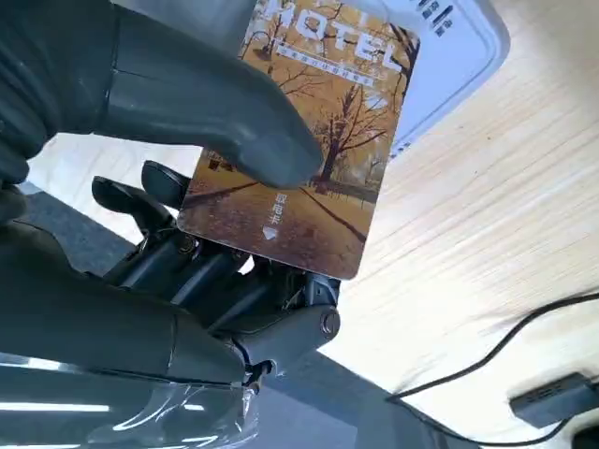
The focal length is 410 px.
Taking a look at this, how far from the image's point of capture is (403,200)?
0.716 ft

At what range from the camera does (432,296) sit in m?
0.276

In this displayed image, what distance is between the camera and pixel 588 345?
1.062 feet

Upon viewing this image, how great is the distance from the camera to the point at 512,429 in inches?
16.81

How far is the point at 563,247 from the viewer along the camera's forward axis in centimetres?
25.0

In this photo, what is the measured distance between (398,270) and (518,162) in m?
0.094

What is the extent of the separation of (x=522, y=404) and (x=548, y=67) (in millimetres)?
328

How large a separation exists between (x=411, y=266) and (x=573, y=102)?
0.122 m

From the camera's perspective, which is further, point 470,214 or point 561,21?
point 470,214

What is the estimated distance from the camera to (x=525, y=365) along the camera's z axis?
0.343 meters

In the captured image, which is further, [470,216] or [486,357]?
[486,357]

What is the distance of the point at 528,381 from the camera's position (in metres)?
0.360

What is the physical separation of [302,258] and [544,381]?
1.157 feet

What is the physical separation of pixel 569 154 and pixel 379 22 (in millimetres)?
135

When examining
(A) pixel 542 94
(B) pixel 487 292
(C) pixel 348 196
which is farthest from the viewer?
(B) pixel 487 292

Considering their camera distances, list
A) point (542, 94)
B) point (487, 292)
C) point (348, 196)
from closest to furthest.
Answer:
point (348, 196) < point (542, 94) < point (487, 292)

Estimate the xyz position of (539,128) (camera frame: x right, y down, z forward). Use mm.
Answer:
(116, -46, 192)

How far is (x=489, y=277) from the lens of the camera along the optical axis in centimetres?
26.6

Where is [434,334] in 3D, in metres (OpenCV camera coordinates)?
(0.104, 0.085, 0.308)

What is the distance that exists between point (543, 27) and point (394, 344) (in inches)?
9.18

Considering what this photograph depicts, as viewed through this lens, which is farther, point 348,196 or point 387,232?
point 387,232

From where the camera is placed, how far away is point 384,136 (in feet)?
0.417

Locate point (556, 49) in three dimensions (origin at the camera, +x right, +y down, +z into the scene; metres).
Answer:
(0.108, -0.074, 0.168)
